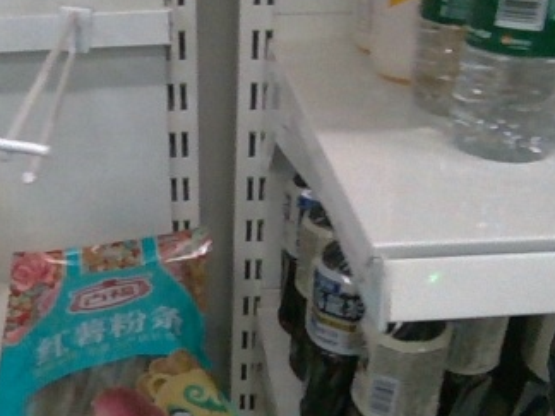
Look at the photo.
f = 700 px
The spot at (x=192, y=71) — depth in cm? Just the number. 63.8
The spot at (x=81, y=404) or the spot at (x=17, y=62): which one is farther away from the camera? spot at (x=17, y=62)
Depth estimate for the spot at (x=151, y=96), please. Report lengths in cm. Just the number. 63.5
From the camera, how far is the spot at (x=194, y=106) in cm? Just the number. 65.6
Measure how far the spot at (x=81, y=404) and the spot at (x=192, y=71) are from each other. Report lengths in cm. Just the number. 31.5
